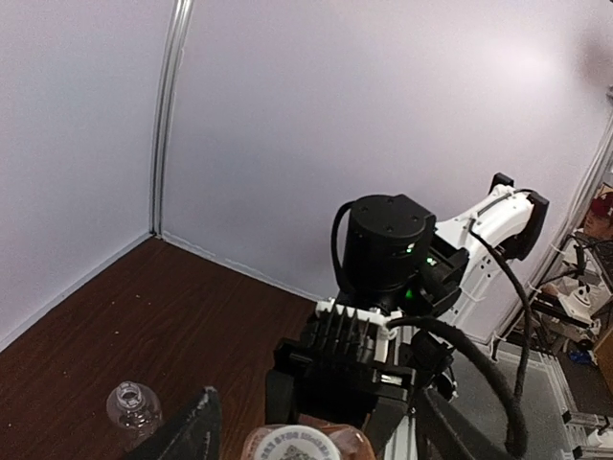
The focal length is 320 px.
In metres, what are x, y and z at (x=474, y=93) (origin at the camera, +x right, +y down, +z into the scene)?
(0.323, -0.296, 0.554)

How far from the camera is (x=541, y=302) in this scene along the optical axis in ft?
3.417

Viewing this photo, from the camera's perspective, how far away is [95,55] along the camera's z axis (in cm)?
45.5

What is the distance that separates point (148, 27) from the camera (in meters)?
0.554

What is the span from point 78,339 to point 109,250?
0.948 feet

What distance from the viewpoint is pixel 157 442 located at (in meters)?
0.060

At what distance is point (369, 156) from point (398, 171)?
0.231 feet

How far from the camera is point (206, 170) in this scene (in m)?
0.778

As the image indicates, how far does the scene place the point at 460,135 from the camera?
59.7 cm

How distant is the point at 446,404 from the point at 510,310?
0.814 metres

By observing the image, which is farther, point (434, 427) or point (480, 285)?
point (480, 285)

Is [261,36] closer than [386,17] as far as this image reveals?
No

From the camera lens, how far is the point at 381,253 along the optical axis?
21.8 centimetres

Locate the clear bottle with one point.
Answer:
(132,407)

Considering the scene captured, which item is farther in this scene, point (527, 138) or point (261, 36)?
point (261, 36)

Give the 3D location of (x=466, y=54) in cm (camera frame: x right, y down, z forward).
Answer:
(30.4, -37.1, 52.5)

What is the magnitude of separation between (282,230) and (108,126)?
481 millimetres

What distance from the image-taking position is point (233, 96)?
683mm
